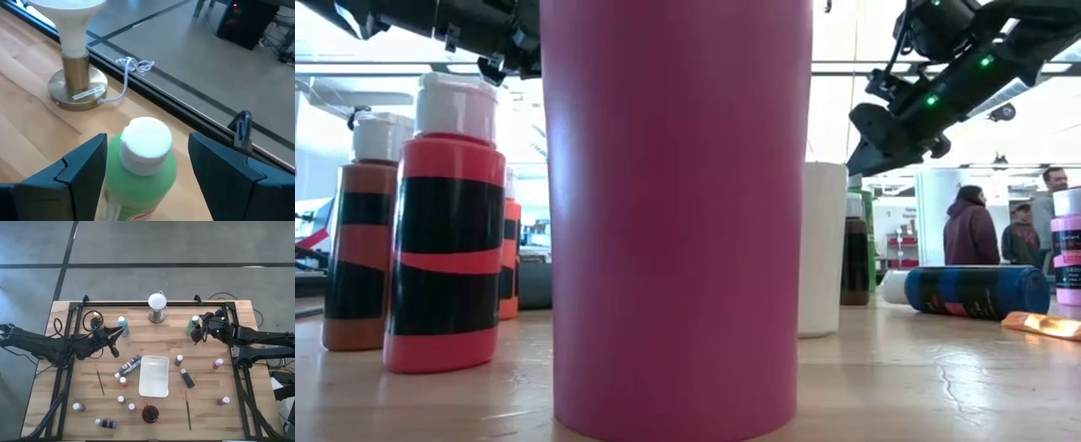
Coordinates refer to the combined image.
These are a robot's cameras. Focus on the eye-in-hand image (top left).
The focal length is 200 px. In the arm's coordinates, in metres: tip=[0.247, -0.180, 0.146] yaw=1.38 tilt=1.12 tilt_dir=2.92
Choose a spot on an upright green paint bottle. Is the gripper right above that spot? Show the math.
Upright green paint bottle: pixel (146, 150)
Spot straight below the gripper: (153, 142)
Offset right in the image ≈ -0.005 m
Offset up in the image ≈ -0.008 m
Image right, in the arm's axes = (cos(yaw), sin(yaw)) = (cos(1.38), sin(1.38)) = (0.190, 0.982)
Image up, in the arm's axes = (-sin(yaw), cos(yaw)) = (-0.982, 0.190)
Move = offset right × image right + offset up × image up = -0.005 × (0.190, 0.982) + (-0.008) × (-0.982, 0.190) = (0.007, -0.006) m
New position = tip + move = (0.247, -0.180) + (0.007, -0.006) = (0.254, -0.186) m
Distance to move = √(0.007² + (-0.006)²) = 0.009 m
Lined up (within 0.02 m)? 0.009 < 0.02, so yes
